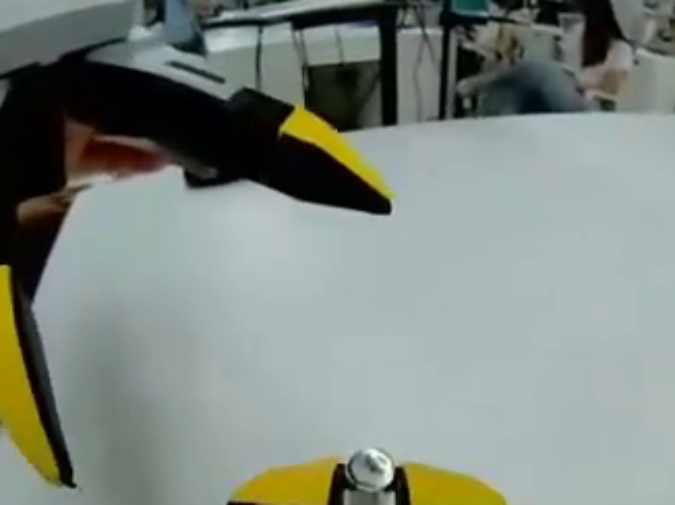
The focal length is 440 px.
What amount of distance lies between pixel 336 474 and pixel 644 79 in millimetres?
3520

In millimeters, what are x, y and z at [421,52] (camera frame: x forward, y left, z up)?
(1871, -379, 932)

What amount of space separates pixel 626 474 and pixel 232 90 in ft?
0.754

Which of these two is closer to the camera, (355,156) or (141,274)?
(355,156)

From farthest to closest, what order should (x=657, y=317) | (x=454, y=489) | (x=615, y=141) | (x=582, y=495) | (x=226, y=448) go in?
(x=615, y=141) > (x=657, y=317) > (x=226, y=448) > (x=582, y=495) > (x=454, y=489)

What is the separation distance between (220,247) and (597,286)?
0.273 metres

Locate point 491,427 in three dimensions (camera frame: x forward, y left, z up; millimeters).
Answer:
(180, -70, -79)

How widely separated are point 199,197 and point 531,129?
448 millimetres

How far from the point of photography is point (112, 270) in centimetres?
30.9

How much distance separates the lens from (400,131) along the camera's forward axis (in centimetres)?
54.5

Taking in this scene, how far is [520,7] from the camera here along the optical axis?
2.364 metres

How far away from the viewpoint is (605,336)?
0.222 metres

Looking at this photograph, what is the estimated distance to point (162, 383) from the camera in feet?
0.697

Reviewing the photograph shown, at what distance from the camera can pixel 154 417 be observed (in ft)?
0.637

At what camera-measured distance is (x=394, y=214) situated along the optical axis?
0.356 metres

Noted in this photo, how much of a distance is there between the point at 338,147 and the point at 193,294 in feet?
0.559

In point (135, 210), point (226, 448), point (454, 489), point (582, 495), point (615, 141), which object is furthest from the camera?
point (615, 141)

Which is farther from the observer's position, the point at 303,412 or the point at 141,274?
the point at 141,274

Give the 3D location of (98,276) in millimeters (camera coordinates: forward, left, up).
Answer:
(302, 184, -16)

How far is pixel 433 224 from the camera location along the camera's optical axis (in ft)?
1.108

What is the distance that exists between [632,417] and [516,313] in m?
0.095

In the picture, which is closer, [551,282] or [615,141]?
[551,282]

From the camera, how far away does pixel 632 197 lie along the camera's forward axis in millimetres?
379
